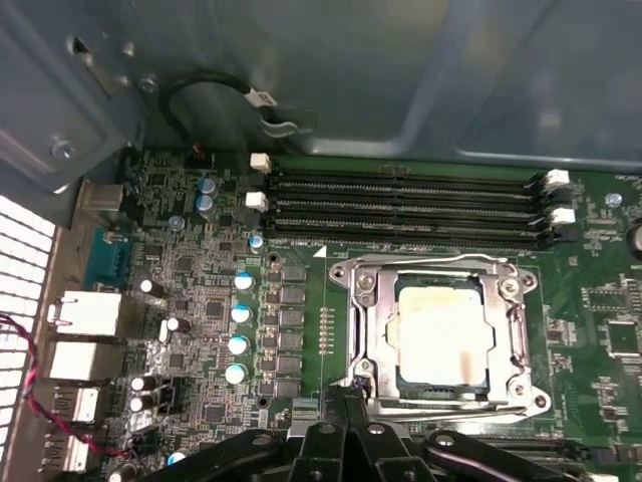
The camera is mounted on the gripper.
Question: what is distance between the cpu at x=442, y=335 and the spot at pixel x=376, y=226
(Unit: cm) A rough figure will do.
Answer: Roughly 6 centimetres.

Question: how far away is the spot at pixel x=95, y=339 from the camera in this shot
(Unit: cm) A rough figure will do.
Answer: Roughly 16 centimetres.

Question: Is the cpu at x=442, y=335 nearer to the camera than the spot at pixel x=80, y=440, or the other way round?
Answer: The spot at pixel x=80, y=440.

Question: What's the straight distance from the spot at pixel x=24, y=170 over to the spot at pixel x=80, y=440 in cm? A rough figure will do.
Answer: Roughly 10 centimetres.

Question: Tell me which of the spot at pixel x=215, y=450 and the spot at pixel x=24, y=170 sits nearer to the lens.
Answer: The spot at pixel x=215, y=450.

Question: In terms of distance to the camera, which is greater: the spot at pixel x=75, y=173 or the spot at pixel x=360, y=256?
Answer: The spot at pixel x=360, y=256.

